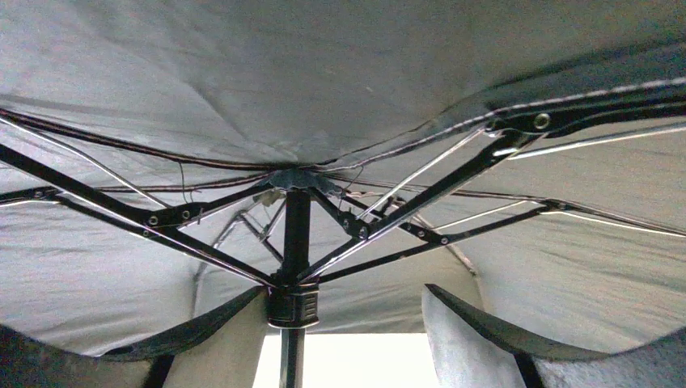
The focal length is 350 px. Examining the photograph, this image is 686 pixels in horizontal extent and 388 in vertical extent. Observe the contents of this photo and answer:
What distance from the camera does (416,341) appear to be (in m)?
0.51

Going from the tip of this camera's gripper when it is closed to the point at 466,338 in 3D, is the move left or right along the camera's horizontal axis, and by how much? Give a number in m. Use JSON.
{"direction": "right", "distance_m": 0.033}

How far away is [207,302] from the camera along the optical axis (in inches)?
19.61

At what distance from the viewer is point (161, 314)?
48.6 centimetres

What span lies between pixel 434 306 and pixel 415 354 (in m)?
0.42

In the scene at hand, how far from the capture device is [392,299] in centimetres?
49.2

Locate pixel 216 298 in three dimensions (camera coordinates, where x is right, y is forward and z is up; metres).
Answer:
(-0.188, 0.496, -0.142)

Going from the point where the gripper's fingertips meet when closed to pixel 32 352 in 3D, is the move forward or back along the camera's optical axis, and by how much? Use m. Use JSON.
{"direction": "back", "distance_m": 0.106}

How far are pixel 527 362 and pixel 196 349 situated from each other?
65mm

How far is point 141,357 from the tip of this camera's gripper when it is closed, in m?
0.09

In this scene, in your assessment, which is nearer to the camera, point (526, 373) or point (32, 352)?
point (32, 352)

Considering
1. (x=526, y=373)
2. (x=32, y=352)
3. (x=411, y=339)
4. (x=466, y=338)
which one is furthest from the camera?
(x=411, y=339)

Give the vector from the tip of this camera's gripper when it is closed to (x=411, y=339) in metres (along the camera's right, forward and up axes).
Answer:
(0.093, 0.365, -0.169)

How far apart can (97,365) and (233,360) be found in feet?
0.19

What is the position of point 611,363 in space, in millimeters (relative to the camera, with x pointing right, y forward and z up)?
(32, 42, -20)

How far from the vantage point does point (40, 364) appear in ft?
0.13

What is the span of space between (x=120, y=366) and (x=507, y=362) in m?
0.07

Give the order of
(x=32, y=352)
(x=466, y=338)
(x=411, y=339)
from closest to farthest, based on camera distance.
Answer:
(x=32, y=352), (x=466, y=338), (x=411, y=339)

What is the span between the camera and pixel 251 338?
0.11 metres

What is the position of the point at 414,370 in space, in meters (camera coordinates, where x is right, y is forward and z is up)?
(0.092, 0.488, -0.241)

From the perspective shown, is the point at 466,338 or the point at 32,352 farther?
the point at 466,338

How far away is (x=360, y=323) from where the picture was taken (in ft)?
1.66

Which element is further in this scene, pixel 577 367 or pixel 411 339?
pixel 411 339

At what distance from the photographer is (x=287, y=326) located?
0.15m

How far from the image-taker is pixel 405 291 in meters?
0.49

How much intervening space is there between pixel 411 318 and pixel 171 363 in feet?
1.57

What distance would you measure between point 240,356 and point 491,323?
0.237 feet
